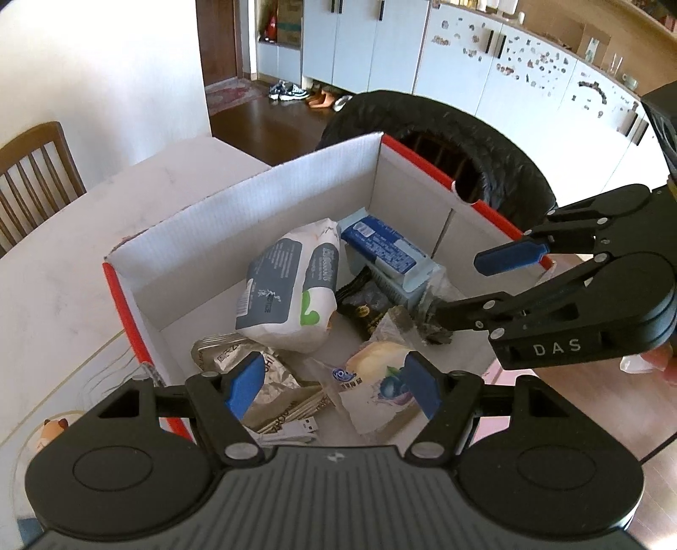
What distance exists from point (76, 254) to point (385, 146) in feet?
1.353

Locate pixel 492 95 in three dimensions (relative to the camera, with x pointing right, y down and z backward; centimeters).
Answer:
(80.7, -98.6, -130.3)

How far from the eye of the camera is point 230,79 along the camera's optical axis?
2518 millimetres

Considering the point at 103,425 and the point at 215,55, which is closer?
the point at 103,425

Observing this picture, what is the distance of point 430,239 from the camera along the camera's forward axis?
304mm

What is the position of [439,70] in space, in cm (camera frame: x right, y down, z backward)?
(56.3, -119.8, -141.7)

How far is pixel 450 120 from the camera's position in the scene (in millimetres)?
494

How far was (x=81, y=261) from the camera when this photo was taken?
1.001 ft

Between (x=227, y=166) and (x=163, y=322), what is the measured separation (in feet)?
0.854

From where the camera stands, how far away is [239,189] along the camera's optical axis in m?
0.228

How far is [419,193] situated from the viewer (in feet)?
0.944

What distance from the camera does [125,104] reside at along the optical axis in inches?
30.20

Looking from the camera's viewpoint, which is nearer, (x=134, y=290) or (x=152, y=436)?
(x=152, y=436)

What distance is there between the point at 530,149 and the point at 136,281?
1.781 m

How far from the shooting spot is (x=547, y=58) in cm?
93.4

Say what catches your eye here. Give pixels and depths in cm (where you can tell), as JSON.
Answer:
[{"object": "bread bun packet", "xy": [381, 372], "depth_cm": 20.9}, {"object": "tabletop", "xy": [55, 271]}]

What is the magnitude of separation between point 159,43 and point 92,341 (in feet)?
3.364

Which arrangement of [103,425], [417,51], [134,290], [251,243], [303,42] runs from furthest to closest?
[303,42] → [417,51] → [251,243] → [134,290] → [103,425]
